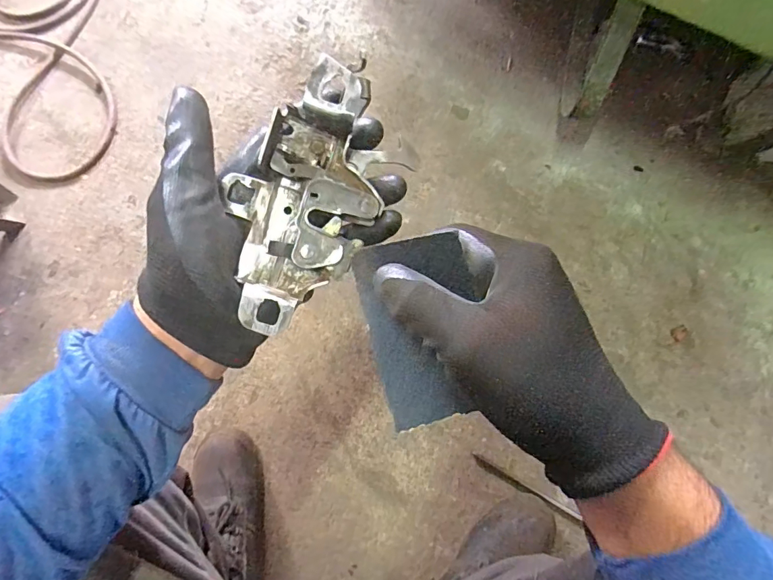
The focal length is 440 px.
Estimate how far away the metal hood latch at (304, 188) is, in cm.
26.0
